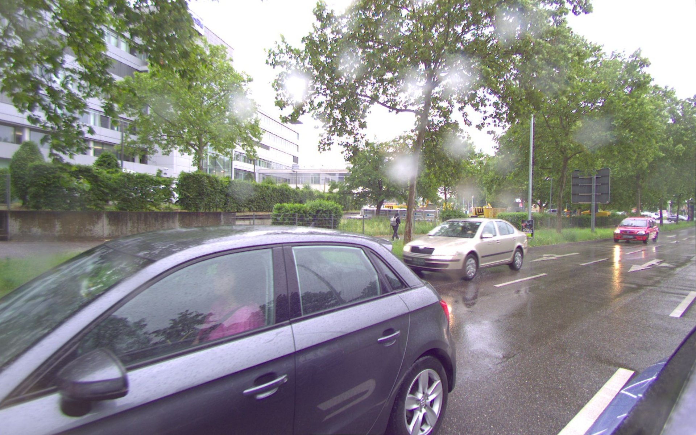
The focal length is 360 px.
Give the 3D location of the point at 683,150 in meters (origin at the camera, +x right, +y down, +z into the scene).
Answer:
(32.20, -5.75, 34.07)

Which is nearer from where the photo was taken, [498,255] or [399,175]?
[498,255]

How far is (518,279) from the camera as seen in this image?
844 centimetres

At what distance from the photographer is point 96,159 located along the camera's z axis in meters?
17.5

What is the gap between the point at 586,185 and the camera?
2914cm

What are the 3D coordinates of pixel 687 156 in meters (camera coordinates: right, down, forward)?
(35.28, -5.65, 36.92)

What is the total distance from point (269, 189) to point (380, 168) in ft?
49.0

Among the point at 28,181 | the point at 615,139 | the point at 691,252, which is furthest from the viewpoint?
the point at 615,139

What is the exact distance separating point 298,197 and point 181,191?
13818 mm

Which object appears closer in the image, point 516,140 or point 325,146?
point 325,146

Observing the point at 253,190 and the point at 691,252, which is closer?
the point at 691,252

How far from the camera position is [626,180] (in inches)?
1602

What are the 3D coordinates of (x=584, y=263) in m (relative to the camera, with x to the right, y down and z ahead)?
(7.68, 1.54, 11.46)

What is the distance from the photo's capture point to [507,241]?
9.68 metres

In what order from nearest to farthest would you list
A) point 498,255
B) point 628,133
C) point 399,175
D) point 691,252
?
point 498,255, point 691,252, point 628,133, point 399,175

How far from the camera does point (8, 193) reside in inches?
518

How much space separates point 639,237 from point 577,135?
7.10m

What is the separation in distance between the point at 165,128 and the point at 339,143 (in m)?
19.5

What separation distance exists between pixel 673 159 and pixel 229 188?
41389 mm

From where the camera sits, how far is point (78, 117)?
7.98 m

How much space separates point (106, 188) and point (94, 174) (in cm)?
69

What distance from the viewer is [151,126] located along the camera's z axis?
89.9 feet

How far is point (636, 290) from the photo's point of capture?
7.30m
